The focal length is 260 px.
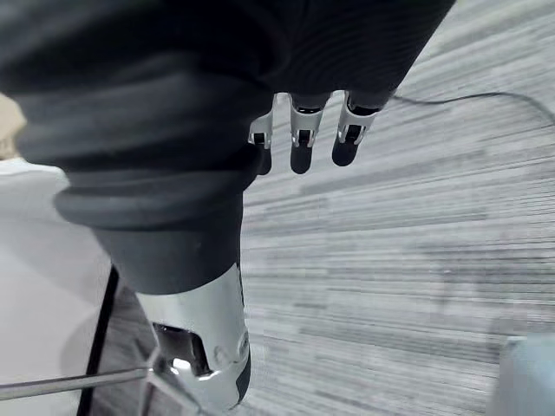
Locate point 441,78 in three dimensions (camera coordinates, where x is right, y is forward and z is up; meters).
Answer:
(0.422, 0.646, 0.344)

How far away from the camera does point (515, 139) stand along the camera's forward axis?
20.56 inches

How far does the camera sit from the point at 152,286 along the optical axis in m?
0.06

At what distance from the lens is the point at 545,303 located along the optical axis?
42.9 centimetres

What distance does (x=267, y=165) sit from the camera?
193mm

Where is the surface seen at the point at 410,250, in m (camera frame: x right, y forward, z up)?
(0.308, 0.578, -0.071)

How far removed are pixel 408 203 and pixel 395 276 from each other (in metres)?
0.17

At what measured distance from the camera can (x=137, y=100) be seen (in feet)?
0.14

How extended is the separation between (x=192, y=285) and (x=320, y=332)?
0.65m

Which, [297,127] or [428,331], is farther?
[428,331]

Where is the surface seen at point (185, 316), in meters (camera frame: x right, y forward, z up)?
(-0.021, 0.064, -0.024)

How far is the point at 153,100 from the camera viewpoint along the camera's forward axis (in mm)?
43

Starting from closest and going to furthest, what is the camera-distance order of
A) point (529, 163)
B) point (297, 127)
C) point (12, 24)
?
1. point (12, 24)
2. point (297, 127)
3. point (529, 163)

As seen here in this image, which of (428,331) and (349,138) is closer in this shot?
(349,138)

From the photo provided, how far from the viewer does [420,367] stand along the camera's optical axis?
1.657 feet

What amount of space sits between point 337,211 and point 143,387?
0.91 metres

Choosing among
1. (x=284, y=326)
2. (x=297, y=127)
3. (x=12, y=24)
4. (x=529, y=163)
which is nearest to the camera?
(x=12, y=24)

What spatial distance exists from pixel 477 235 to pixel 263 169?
52.5 cm

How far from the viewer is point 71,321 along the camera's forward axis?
1076 mm

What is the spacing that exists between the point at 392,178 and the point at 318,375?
505mm

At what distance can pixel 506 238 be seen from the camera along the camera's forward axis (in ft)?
1.60

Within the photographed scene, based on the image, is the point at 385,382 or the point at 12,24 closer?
the point at 12,24

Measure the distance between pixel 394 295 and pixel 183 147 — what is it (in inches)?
24.53
